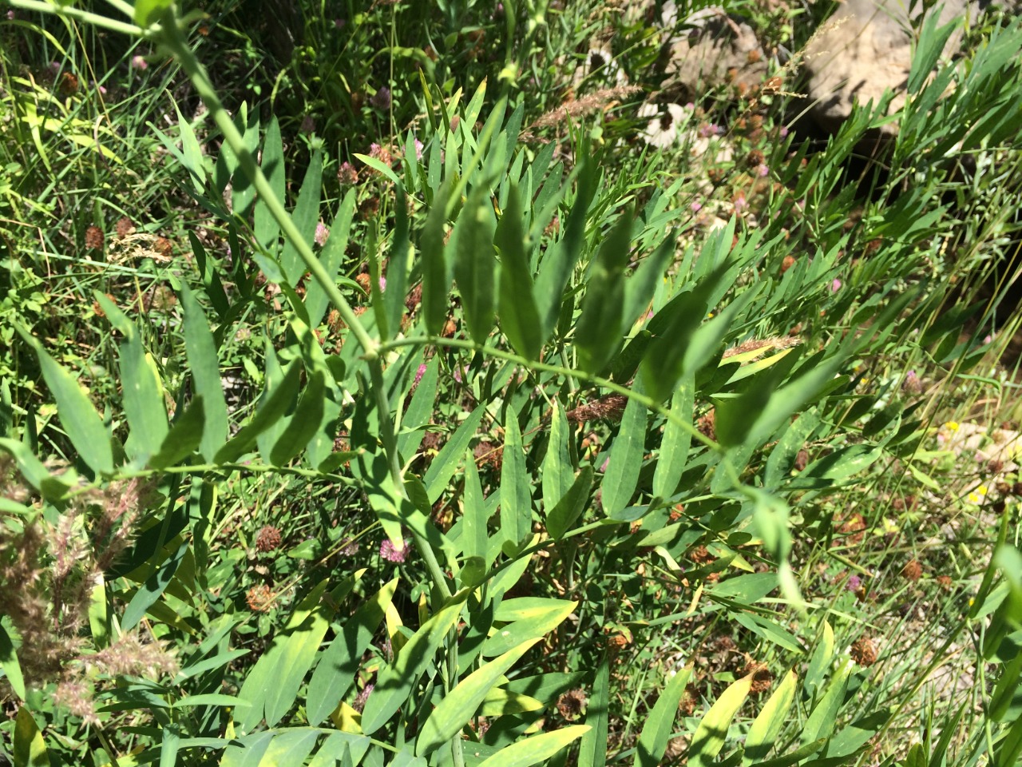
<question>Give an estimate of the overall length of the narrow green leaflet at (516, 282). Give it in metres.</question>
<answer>Tip to tip, the narrow green leaflet at (516, 282) measures about 0.055 metres.</answer>
